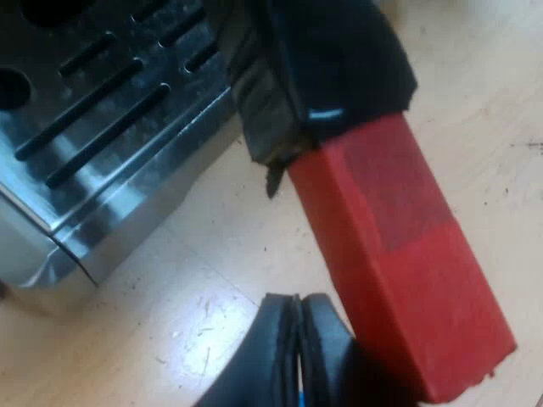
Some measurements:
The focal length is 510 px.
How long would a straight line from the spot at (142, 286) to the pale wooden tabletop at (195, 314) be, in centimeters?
3.0 centimeters.
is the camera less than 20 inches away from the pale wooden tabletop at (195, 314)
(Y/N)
Y.
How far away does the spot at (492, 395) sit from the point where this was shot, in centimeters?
31.2 centimeters.
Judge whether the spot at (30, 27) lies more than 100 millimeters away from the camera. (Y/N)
Y.
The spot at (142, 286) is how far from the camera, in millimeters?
256 millimeters.
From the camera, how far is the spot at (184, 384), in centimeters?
25.2 centimeters.
